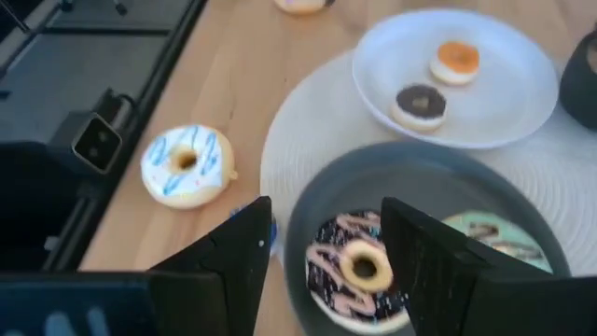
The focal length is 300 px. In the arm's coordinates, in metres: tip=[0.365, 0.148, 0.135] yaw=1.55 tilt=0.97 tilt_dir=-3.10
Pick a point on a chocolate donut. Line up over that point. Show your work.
Chocolate donut: pixel (359, 271)
Going straight down, the gripper lands at: (327, 288)
Gap right in the picture ≈ 0.023 m
Gap up in the picture ≈ 0.013 m
Picture right, in the arm's axes = (cos(yaw), sin(yaw)) = (cos(1.55), sin(1.55)) = (0.021, 1.000)
Picture up, in the arm's axes = (-sin(yaw), cos(yaw)) = (-1.000, 0.021)
Move = gap right × picture right + gap up × picture up = 0.023 × (0.021, 1.000) + 0.013 × (-1.000, 0.021) = (-0.013, 0.023) m
Target = tip + move = (0.365, 0.148) + (-0.013, 0.023) = (0.352, 0.171) m
Length of the move = √((-0.013)² + 0.023²) = 0.026 m
Lined up to begin with (within 0.02 m)? 0.026 ≥ 0.02, so no
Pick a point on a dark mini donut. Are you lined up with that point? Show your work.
Dark mini donut: pixel (421, 103)
Going straight down, the gripper lands at: (327, 288)
Gap right in the picture ≈ 0.096 m
Gap up in the picture ≈ 0.165 m
Picture right, in the arm's axes = (cos(yaw), sin(yaw)) = (cos(1.55), sin(1.55)) = (0.021, 1.000)
Picture up, in the arm's axes = (-sin(yaw), cos(yaw)) = (-1.000, 0.021)
Move = gap right × picture right + gap up × picture up = 0.096 × (0.021, 1.000) + 0.165 × (-1.000, 0.021) = (-0.163, 0.099) m
Target = tip + move = (0.365, 0.148) + (-0.163, 0.099) = (0.202, 0.247) m
Length of the move = √((-0.163)² + 0.099²) = 0.191 m
Lined up (within 0.02 m)? 0.191 ≥ 0.02, so no
